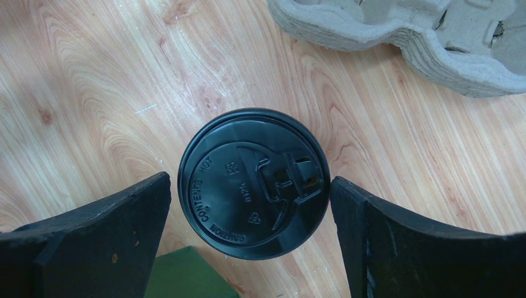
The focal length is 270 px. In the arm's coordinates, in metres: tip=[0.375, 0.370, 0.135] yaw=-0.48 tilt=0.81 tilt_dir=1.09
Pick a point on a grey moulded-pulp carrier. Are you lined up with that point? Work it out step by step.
Grey moulded-pulp carrier: at (397, 37)
Going straight down, the gripper lands at: (249, 179)
Gap right in the image ~ 0.106 m
Gap up in the image ~ 0.095 m
Image right, in the arm's axes = (cos(yaw), sin(yaw)) = (cos(-0.48), sin(-0.48)) = (0.887, -0.462)
Image up, in the arm's axes = (-sin(yaw), cos(yaw)) = (0.462, 0.887)
Move = gap right * image right + gap up * image up = 0.106 * (0.887, -0.462) + 0.095 * (0.462, 0.887) = (0.138, 0.035) m
New position = tip + move = (0.375, 0.370) + (0.138, 0.035) = (0.513, 0.405) m
Length of the move = sqrt(0.138**2 + 0.035**2) = 0.142 m
Lined up (within 0.02 m)? 0.142 >= 0.02, so no
